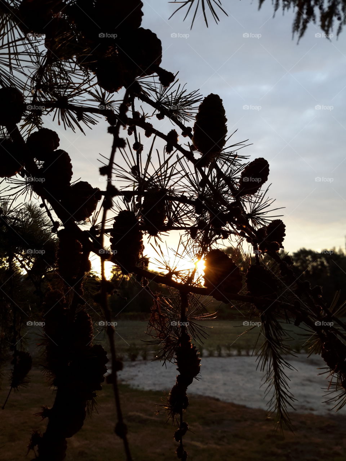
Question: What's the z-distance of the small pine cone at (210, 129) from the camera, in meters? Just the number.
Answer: 0.213

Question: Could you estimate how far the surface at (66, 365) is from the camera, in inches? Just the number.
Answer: 7.7

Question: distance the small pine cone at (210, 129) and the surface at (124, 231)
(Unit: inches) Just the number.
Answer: 2.6

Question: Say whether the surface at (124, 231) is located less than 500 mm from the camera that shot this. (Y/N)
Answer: Y

